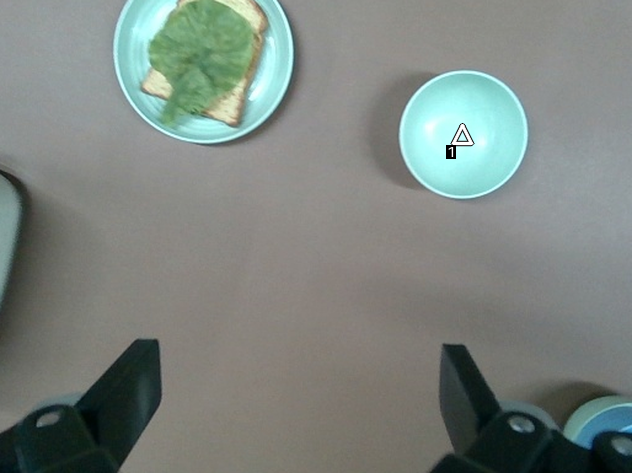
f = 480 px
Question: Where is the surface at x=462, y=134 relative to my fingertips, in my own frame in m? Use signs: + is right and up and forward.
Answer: 0.162, 0.092, 0.395

